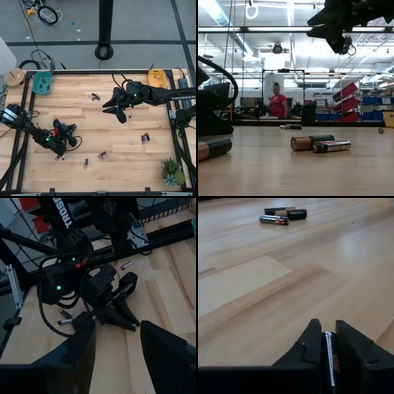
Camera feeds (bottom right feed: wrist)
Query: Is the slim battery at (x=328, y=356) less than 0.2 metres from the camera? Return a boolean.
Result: true
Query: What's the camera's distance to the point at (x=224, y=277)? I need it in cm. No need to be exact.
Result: 14 centimetres, roughly.
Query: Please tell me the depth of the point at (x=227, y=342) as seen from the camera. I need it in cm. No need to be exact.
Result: 10 centimetres from the camera.
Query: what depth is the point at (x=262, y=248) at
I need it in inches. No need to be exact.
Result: Looks like 7 inches.
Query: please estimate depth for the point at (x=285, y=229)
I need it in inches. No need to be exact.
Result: Depth: 8 inches.
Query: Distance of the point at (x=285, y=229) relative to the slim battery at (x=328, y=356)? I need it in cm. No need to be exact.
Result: That's roughly 17 centimetres.
